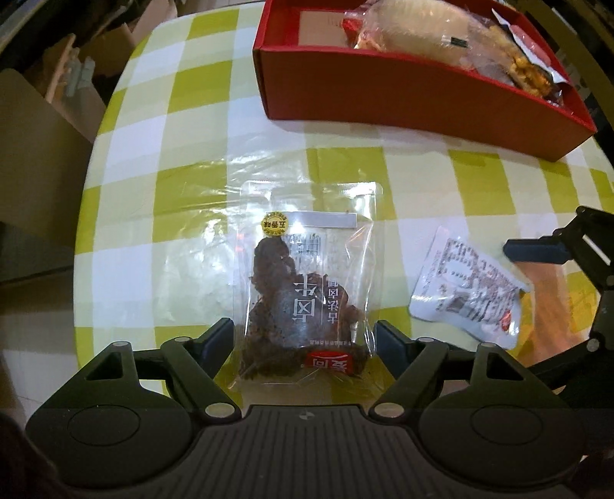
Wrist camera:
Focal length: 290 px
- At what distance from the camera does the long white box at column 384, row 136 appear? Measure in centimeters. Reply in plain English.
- This image doesn't seem to have a long white box in it.
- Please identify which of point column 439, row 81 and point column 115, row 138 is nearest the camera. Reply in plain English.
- Point column 439, row 81 is in front.
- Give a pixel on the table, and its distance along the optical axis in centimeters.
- column 184, row 161, 19.2 cm
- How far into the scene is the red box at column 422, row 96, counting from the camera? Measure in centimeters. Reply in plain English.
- It's roughly 15.8 cm from the lens.
